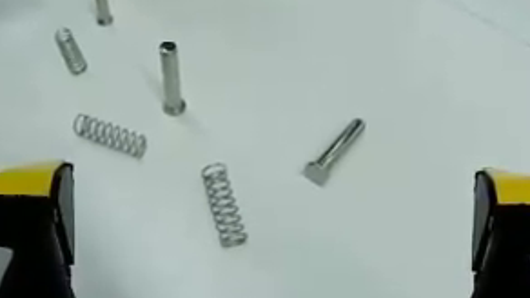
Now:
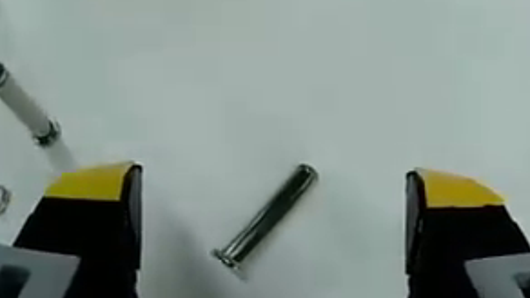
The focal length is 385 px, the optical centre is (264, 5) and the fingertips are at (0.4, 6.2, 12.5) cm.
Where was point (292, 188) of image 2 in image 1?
[352, 131]
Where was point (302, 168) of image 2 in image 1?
[357, 120]
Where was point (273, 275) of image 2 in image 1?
[344, 181]
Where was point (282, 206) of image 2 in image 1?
[347, 140]
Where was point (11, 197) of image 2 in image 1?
[147, 145]
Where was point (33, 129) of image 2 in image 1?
[167, 102]
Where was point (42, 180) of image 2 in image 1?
[172, 136]
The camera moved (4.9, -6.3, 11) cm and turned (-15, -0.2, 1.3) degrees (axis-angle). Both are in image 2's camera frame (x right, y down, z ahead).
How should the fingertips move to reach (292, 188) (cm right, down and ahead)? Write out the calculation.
Match in image 1: (352, 131)
Lens distortion: large, but it has little effect on this depth
With the camera's turn undone = (352, 131) rotated by (15, 0.2, -1.3) degrees = (351, 24)
Shift in y = 24 - 188 = -164 px
Pixels from centre = 24 - 5 = 19 px
Depth = (focal length × move down - pixels from centre × move ahead) / shift = (385 × (-6.3) - 19 × 11) / (-164) = (-2425.5 - 209) / (-164) = -2634.5 / (-164) = 16.1 cm
Right of the camera ≈ 1.2 cm
Down from the camera ≈ 8.4 cm
Offset = (right, down, depth) - fingertips = (1.2, 8.4, 16.1) - (0.4, 6.2, 12.5) = (0.8, 2.2, 3.6) cm
If I closed now, would that point be between the fingertips? no
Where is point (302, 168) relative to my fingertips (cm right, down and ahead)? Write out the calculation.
Match in image 1: (357, 120)
Lens distortion: large, but it has little effect on this depth
With the camera's turn undone = (357, 120) rotated by (15, 0.2, -1.3) degrees = (356, 14)
Shift in y = 14 - 168 = -154 px
Pixels from centre = 14 - 5 = 9 px
Depth = (focal length × move down - pixels from centre × move ahead) / shift = (385 × (-6.3) - 9 × 11) / (-154) = (-2425.5 - 99) / (-154) = -2524.5 / (-154) = 16.4 cm
Right of the camera ≈ 1.7 cm
Down from the camera ≈ 7.4 cm
Offset = (right, down, depth) - fingertips = (1.7, 7.4, 16.4) - (0.4, 6.2, 12.5) = (1.3, 1.2, 3.9) cm
If I closed now, would that point be between the fingertips? no
